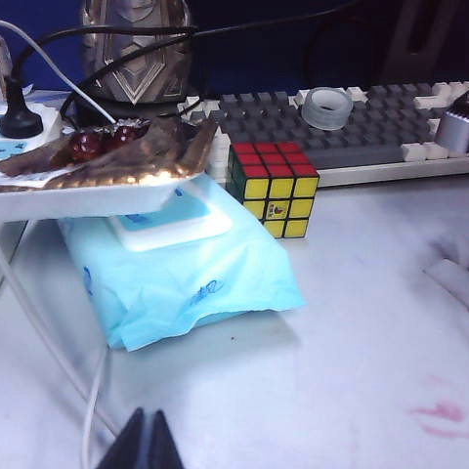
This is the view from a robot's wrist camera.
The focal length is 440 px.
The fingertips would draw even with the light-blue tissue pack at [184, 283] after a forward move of 139 millimeters.
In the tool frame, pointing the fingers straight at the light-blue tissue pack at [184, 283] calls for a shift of 4 millimeters right and 64 millimeters down.
